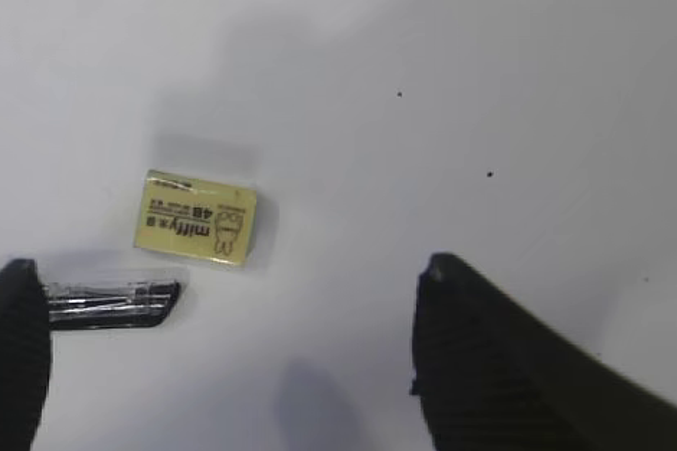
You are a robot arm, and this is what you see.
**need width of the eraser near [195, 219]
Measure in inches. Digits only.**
0.9

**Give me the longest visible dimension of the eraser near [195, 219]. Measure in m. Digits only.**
0.033

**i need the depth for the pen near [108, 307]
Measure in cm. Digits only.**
20.1

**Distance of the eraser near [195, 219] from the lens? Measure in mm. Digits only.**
199

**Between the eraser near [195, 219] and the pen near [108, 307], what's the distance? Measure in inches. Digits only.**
1.4

